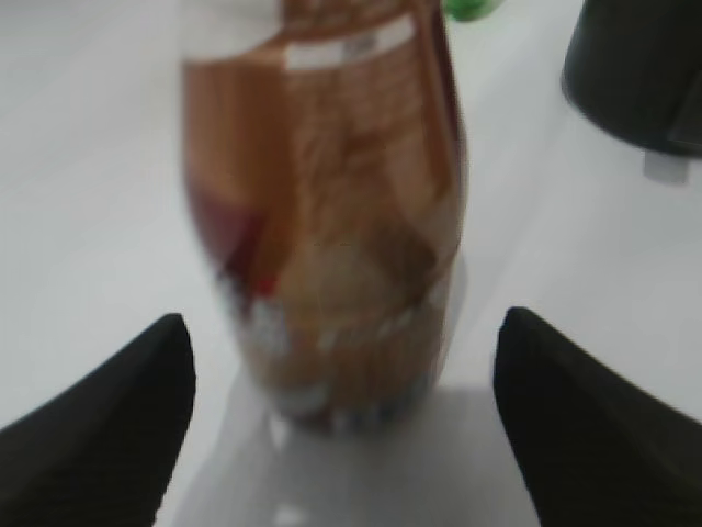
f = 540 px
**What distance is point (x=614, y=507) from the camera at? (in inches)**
About 3.0 inches.

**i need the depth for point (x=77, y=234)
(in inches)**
It's 9.9 inches away.

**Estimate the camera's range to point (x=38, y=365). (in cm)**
20.9 centimeters from the camera.

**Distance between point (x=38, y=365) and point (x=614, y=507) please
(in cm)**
About 20.6 centimeters, straight-line.

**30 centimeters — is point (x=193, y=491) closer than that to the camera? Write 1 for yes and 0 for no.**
1

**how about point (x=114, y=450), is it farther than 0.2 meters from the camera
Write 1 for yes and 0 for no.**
0

